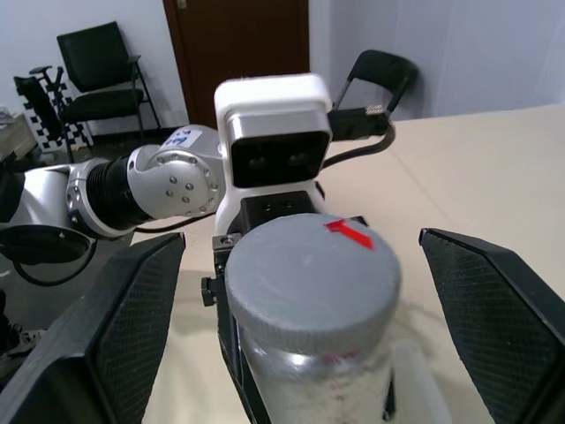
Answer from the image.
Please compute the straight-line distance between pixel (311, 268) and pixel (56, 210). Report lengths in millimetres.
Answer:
Roughly 258 millimetres.
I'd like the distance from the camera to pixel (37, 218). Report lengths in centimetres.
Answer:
About 26.2 centimetres.
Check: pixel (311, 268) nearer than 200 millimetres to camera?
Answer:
yes
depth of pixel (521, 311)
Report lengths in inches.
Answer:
2.5 inches or so.
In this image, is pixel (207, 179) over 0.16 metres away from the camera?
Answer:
yes
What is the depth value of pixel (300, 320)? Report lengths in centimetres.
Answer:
About 7.3 centimetres from the camera.
